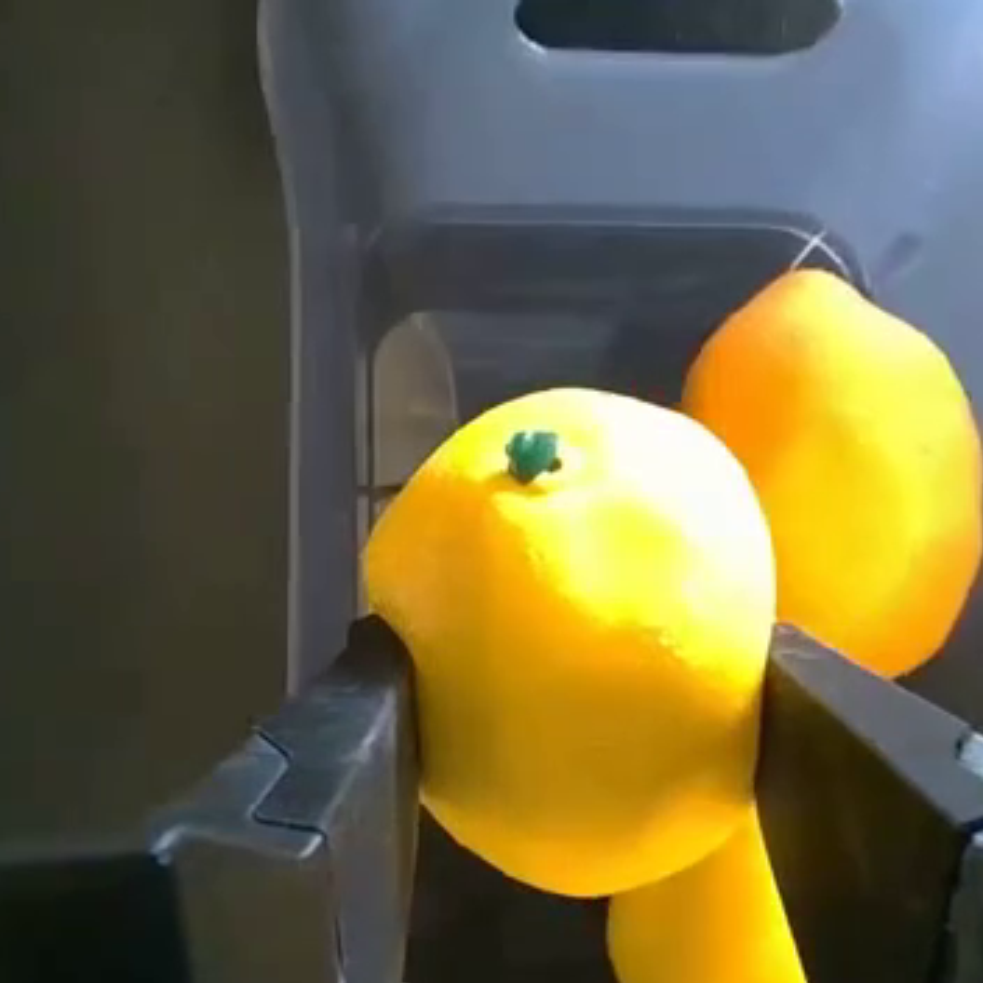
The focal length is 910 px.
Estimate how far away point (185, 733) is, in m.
0.190
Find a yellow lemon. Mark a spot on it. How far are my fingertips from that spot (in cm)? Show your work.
Where the fingertips would meet: at (605, 659), depth ~ 10.9 cm
Yellow lemon: at (568, 548), depth ~ 9.1 cm
Ahead = object depth - fingertip depth = 9.1 - 10.9 = -1.8 cm
Right of the fingertips ~ -0.5 cm
Down from the fingertips ~ -1.4 cm
Distance = sqrt(ahead**2 + right**2 + down**2) = sqrt((-1.8)**2 + (-0.5)**2 + (-1.4)**2) = 2.3 cm
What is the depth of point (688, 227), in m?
0.214
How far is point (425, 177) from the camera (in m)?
0.195
